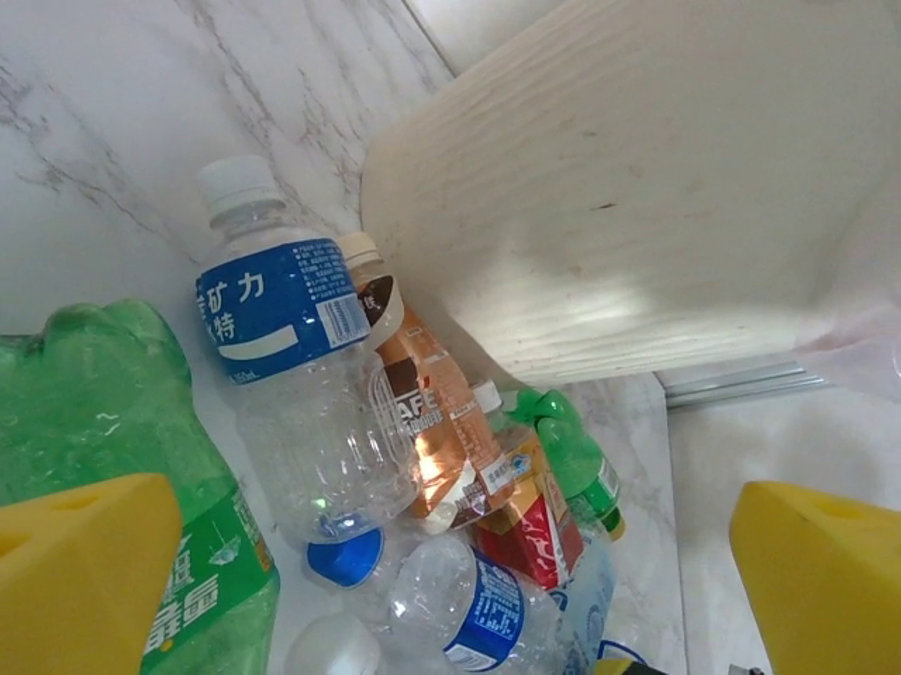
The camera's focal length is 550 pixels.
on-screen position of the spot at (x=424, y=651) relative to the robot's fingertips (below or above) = below
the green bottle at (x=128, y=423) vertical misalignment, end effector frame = 2.5 centimeters down
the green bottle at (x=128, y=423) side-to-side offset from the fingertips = 9.2 centimeters left
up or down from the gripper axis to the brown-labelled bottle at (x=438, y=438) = down
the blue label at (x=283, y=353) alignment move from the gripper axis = 6.6 centimeters left; 3.7 centimeters down
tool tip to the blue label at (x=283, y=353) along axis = 10.9 centimeters
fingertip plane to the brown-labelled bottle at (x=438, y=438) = 14.8 centimeters
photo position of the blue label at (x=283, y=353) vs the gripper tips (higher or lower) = higher
